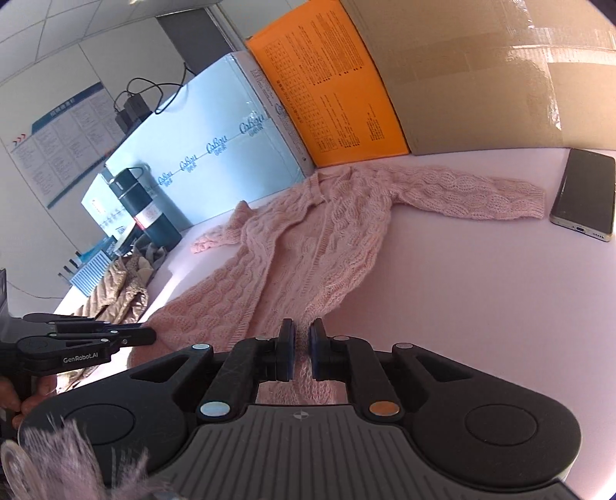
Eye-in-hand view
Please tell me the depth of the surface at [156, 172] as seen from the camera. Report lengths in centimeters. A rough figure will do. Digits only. 60
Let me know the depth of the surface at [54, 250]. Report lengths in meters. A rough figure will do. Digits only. 1.78
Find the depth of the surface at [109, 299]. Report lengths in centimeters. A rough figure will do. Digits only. 47
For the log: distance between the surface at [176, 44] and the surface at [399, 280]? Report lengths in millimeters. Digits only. 4165
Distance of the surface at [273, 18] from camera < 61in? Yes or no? No
